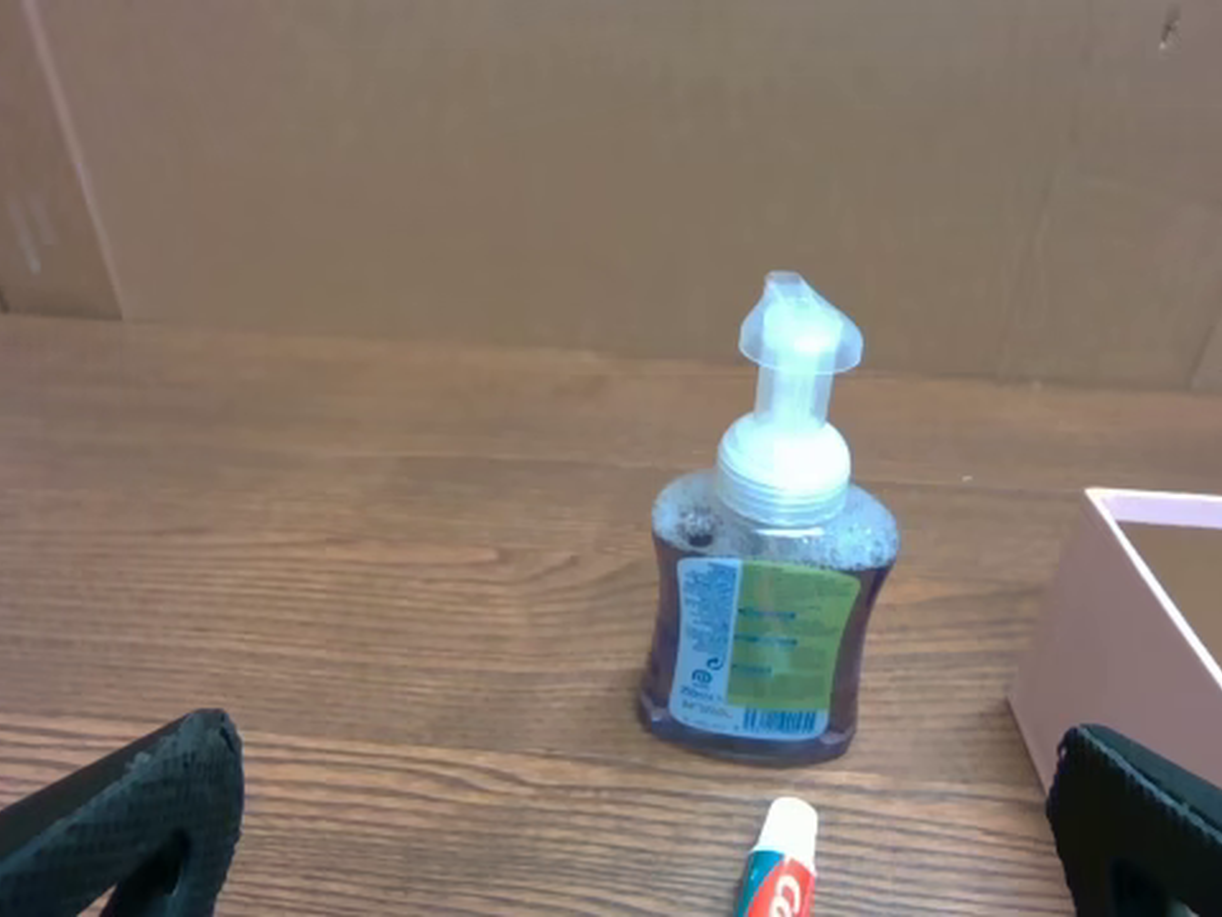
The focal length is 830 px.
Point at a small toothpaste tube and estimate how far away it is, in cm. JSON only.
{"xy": [780, 874], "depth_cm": 24.8}
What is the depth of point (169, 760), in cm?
8.1
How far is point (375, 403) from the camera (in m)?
0.537
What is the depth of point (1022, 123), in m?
0.527
